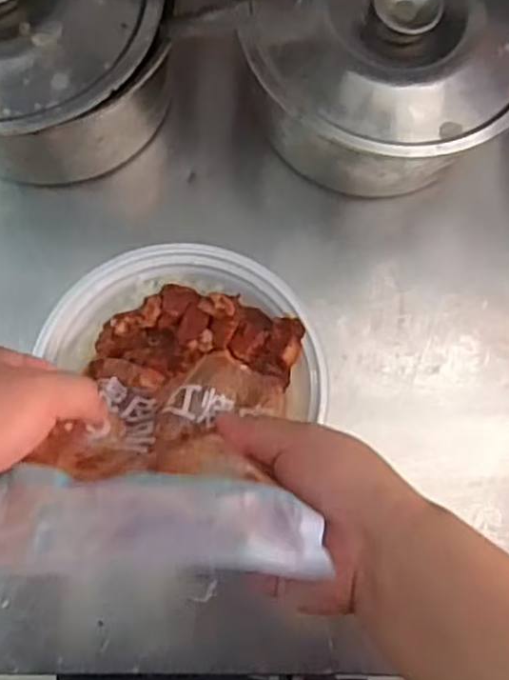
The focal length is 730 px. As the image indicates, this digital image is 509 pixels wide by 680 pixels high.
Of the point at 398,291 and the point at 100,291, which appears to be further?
the point at 398,291

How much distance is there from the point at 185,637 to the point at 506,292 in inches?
12.22

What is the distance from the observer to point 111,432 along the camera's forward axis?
0.357m

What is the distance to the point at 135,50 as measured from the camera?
0.416m

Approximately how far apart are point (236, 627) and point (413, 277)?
10.12 inches

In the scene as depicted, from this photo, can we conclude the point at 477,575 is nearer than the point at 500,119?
Yes

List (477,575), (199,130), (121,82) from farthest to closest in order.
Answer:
(199,130) → (121,82) → (477,575)

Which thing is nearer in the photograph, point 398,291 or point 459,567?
point 459,567

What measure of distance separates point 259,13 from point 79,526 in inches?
11.92

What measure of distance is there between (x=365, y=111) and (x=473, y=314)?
166 millimetres

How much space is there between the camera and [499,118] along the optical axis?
1.367ft

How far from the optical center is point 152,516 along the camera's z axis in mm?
278

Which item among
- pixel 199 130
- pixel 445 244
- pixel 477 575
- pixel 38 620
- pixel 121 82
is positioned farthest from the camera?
pixel 199 130

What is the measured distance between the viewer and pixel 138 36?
0.418 m

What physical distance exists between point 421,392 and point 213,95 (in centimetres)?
32.2

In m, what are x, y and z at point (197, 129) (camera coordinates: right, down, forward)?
(-0.050, -0.189, 0.648)

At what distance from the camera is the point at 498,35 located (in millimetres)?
431

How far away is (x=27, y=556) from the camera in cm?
28.5

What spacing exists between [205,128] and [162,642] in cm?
41.8

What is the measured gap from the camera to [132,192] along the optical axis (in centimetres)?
52.6

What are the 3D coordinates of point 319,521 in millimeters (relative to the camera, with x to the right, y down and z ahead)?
(27, 74, 299)

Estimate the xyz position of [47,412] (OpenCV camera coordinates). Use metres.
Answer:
(-0.086, 0.030, 0.310)

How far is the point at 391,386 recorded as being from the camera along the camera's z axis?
1.591 ft
